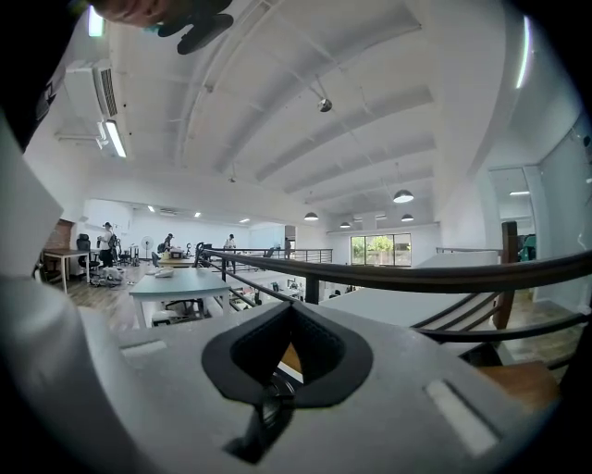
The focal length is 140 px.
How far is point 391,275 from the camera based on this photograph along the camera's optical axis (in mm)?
414

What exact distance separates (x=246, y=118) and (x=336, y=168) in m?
2.908

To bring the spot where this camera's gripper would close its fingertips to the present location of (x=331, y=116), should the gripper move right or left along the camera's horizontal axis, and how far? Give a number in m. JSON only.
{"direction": "right", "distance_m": 0.781}

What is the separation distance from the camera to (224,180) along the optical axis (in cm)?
436.8

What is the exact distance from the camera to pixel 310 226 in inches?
229.20

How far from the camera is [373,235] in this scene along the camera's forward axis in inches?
205.46

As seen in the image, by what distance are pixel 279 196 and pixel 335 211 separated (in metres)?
2.540

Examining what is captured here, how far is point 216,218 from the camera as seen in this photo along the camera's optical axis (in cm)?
515.6

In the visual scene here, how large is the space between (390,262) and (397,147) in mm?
4104

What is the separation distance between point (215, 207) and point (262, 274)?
2.821 metres

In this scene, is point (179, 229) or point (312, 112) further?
point (179, 229)

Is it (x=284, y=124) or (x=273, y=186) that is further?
(x=273, y=186)

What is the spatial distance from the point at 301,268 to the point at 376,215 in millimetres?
5649

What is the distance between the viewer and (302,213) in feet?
19.158

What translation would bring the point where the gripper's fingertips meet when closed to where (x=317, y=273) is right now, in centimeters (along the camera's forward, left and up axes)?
(52.7, -12.1, -13.4)

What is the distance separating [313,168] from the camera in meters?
4.140

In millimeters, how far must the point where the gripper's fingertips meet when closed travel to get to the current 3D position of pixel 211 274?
1726

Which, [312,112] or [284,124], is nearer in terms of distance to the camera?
[312,112]

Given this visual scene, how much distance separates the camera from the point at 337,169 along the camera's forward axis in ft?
13.372

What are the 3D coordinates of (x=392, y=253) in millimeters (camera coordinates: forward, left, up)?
(4810, -3916, -778)

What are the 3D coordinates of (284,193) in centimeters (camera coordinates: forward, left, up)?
(555.8, 35.9, 160.9)

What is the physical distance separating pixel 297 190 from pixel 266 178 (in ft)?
3.960

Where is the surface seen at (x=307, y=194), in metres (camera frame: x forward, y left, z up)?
(5.459, -0.571, 1.545)

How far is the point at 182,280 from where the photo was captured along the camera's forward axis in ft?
3.439

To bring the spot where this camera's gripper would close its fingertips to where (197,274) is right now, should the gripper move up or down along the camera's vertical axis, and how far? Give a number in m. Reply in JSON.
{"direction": "down", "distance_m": 0.415}

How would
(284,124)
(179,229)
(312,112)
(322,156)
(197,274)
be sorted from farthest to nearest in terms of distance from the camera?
(179,229) > (322,156) > (284,124) > (312,112) > (197,274)

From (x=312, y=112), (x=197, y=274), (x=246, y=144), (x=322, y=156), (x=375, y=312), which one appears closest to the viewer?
(x=197, y=274)
